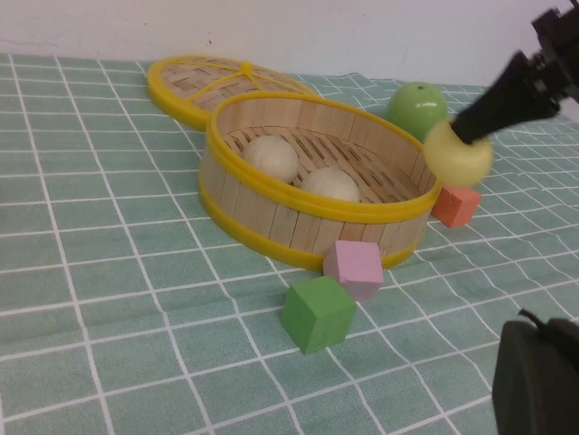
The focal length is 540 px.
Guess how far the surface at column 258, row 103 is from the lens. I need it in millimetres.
About 564 millimetres from the camera.

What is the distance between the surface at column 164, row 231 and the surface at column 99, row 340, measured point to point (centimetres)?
About 12.4 centimetres, straight-line.

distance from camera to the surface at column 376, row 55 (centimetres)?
Maybe 89.1 centimetres.

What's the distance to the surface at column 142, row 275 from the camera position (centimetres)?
Maybe 39.2 centimetres.

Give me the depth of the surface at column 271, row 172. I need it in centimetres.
Estimated at 46.0 centimetres.

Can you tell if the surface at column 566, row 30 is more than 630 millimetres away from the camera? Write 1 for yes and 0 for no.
0

